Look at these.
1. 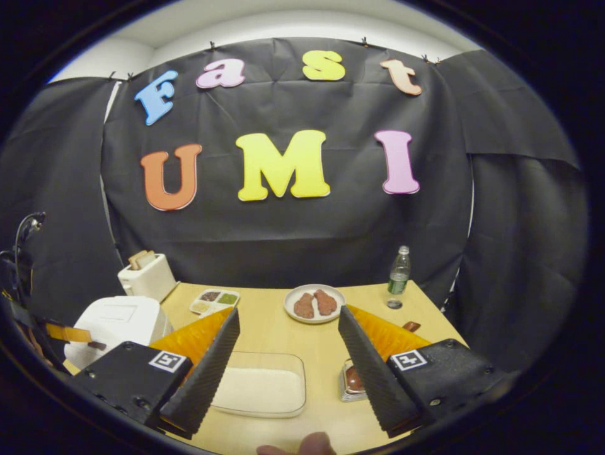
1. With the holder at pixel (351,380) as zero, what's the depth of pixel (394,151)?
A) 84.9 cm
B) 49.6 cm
B
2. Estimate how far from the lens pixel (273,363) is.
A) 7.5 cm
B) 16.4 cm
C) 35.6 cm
C
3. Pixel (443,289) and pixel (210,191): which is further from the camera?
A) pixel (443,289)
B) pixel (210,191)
A
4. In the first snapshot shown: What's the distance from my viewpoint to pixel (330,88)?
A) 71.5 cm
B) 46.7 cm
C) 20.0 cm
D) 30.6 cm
A
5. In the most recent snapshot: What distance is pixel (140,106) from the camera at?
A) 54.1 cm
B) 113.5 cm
A
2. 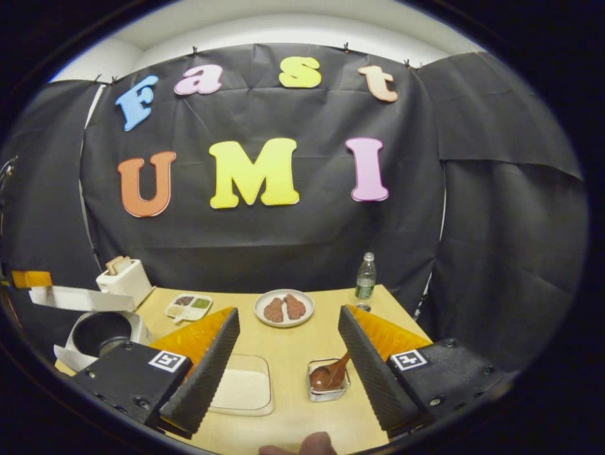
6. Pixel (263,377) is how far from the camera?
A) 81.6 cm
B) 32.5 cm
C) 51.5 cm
B
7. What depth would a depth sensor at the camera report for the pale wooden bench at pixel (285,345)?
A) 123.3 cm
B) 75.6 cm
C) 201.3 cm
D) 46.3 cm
D
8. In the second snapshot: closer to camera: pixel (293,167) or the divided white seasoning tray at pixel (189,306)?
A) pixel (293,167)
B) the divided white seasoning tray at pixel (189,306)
B
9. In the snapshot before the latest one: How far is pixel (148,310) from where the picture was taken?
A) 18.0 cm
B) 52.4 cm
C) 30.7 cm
C
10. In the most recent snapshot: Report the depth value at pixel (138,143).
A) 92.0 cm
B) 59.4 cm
B
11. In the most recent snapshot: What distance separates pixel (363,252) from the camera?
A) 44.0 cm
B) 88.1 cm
B
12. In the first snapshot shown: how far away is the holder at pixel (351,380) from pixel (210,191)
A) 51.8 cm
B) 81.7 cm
B
